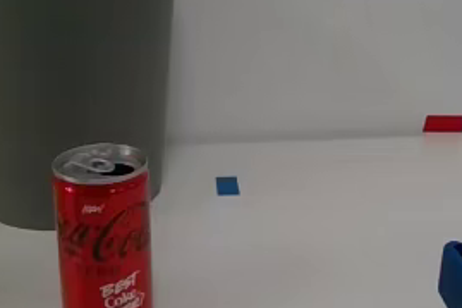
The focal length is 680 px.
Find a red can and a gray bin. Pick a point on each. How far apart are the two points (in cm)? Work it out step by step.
Red can: at (103, 246), depth ≈ 35.9 cm
Gray bin: at (50, 64), depth ≈ 47.3 cm
Gap across the image ≈ 11.2 cm
Depth gap = 47.3 − 35.9 = 11.4 cm
Distance = √(gap across the image² + depth gap²) = √(11.2² + 11.4²) = 16.0 cm
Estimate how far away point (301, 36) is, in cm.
67.4
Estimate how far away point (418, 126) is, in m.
0.710
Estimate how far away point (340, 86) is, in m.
0.692
